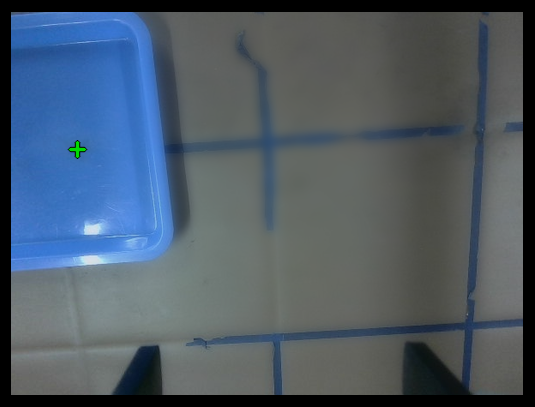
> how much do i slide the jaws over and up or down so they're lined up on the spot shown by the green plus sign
20.9 cm left / 9.8 cm up.
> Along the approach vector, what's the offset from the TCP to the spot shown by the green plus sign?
29.9 cm.
